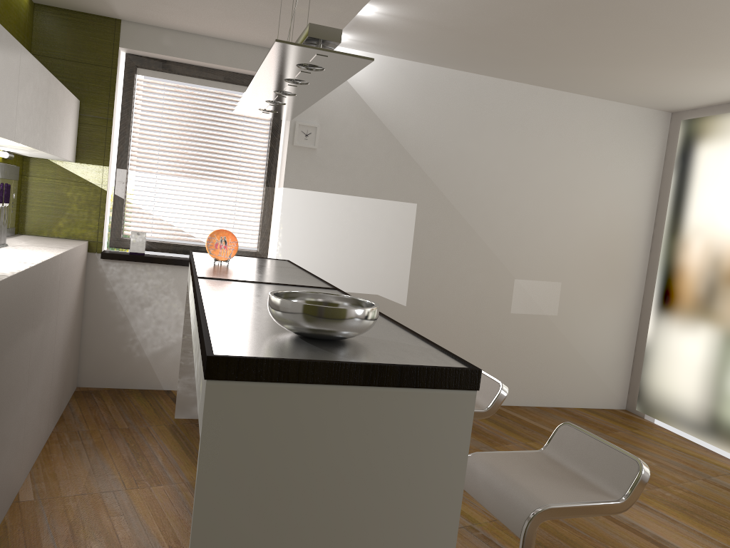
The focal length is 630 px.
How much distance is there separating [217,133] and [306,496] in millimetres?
3953

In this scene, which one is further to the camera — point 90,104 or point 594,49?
point 90,104

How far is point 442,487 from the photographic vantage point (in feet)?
5.14

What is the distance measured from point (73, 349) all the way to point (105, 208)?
1034 millimetres

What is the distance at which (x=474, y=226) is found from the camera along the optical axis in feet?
17.4

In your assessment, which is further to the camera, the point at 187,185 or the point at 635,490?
the point at 187,185

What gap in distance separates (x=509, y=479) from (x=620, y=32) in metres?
2.97

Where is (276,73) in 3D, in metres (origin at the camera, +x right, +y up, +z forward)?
(-0.34, 0.77, 2.45)

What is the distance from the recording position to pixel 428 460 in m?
1.55

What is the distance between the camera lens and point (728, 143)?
505 centimetres

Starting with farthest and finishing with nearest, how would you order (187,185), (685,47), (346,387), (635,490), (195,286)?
(187,185), (685,47), (195,286), (635,490), (346,387)

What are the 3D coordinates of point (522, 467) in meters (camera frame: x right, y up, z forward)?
(0.51, -0.62, 2.03)

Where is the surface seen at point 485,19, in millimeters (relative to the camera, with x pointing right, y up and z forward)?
(731, 1537, 3822)

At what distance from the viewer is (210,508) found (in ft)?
4.63

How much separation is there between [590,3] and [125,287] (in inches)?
142

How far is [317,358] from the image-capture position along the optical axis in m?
1.49

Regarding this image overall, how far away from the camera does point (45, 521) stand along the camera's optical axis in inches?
109

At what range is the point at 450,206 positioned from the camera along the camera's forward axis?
521 centimetres

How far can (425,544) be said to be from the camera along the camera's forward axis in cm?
157

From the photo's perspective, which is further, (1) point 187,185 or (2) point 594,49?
(1) point 187,185

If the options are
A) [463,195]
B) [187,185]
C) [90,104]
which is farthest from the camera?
[463,195]

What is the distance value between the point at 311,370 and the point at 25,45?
12.7ft

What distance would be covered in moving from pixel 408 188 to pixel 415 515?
3765mm
